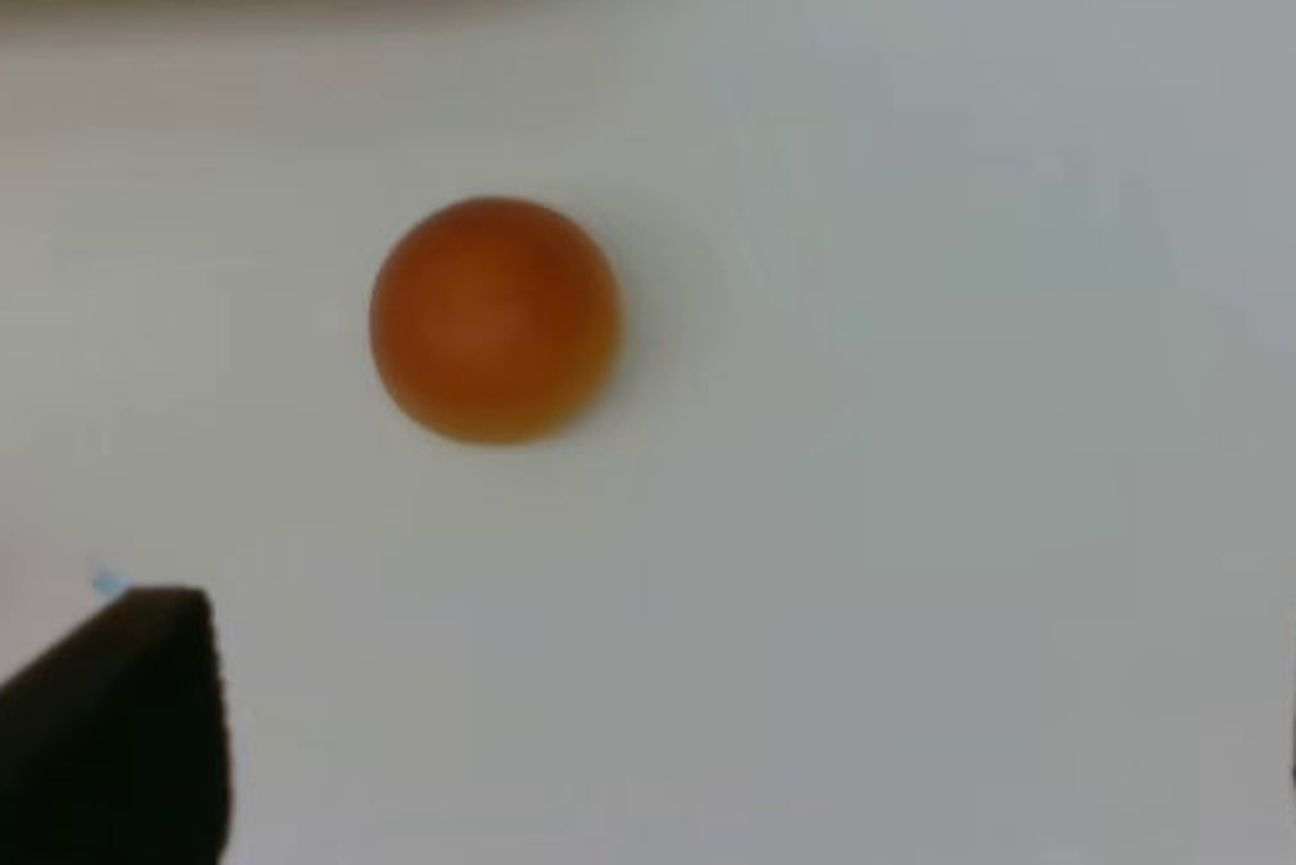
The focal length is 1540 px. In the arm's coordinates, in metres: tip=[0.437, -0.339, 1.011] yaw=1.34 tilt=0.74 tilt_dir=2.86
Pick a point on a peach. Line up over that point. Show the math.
Peach: pixel (496, 316)
Spot straight below the gripper: (666, 769)
Gap right in the picture ≈ -0.044 m
Gap up in the picture ≈ 0.104 m
Picture right, in the arm's axes = (cos(yaw), sin(yaw)) = (cos(1.34), sin(1.34)) = (0.229, 0.973)
Picture up, in the arm's axes = (-sin(yaw), cos(yaw)) = (-0.973, 0.229)
Move = gap right × picture right + gap up × picture up = -0.044 × (0.229, 0.973) + 0.104 × (-0.973, 0.229) = (-0.111, -0.019) m
New position = tip + move = (0.437, -0.339) + (-0.111, -0.019) = (0.326, -0.358) m
Distance to move = √((-0.111)² + (-0.019)²) = 0.113 m
Lined up to begin with (within 0.02 m)? 0.113 ≥ 0.02, so no
